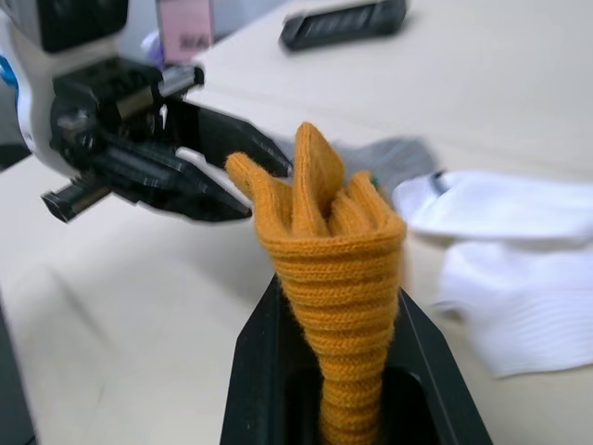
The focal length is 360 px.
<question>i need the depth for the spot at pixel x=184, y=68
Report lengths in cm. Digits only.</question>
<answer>19.4</answer>
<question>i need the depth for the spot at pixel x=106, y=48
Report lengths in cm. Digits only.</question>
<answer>17.2</answer>
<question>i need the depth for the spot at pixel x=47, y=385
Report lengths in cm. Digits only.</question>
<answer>25.4</answer>
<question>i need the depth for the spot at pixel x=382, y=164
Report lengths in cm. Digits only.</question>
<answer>31.8</answer>
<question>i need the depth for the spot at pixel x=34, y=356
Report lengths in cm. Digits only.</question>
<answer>27.7</answer>
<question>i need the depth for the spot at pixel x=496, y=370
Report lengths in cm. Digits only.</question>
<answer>18.6</answer>
